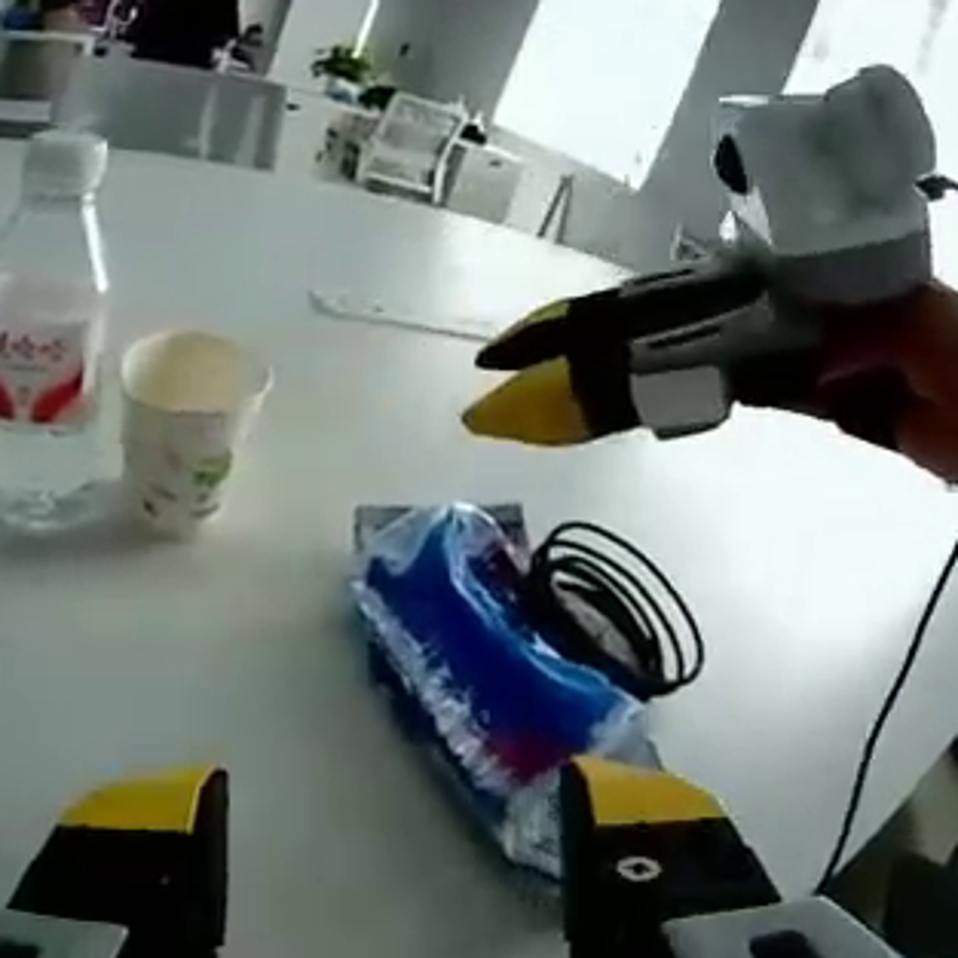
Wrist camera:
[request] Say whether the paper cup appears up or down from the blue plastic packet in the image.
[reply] Up.
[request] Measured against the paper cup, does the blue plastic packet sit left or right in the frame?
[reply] Right.
